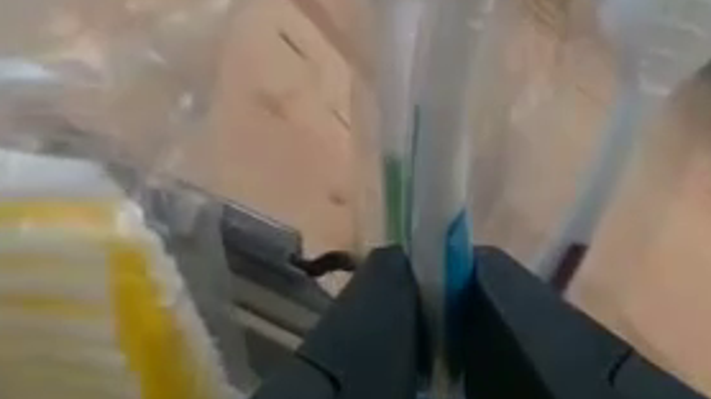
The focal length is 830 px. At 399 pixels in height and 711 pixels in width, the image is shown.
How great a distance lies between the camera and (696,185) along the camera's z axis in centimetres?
25.4

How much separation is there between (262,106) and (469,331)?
0.684 ft

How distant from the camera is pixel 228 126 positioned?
28.6 centimetres

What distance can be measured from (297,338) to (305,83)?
0.099 m

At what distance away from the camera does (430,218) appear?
0.098 metres

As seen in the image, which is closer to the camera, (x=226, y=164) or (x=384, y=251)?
(x=384, y=251)

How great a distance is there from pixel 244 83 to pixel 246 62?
0.010 m

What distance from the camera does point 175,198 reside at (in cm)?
26.4

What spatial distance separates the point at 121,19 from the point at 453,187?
25.3cm

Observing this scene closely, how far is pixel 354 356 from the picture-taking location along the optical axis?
0.075 meters

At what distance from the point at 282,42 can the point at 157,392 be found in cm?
21.2

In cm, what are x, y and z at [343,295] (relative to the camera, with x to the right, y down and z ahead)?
(-0.1, 1.0, 9.1)

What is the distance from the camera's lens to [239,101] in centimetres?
29.3

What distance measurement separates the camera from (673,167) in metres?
0.258

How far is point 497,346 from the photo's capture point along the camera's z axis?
82 mm

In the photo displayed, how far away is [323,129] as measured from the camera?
28.1cm

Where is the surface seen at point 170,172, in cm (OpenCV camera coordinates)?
(-6.2, -0.9, 27.7)

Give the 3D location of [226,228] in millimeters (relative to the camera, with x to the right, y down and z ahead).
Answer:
(-40, 9, 258)
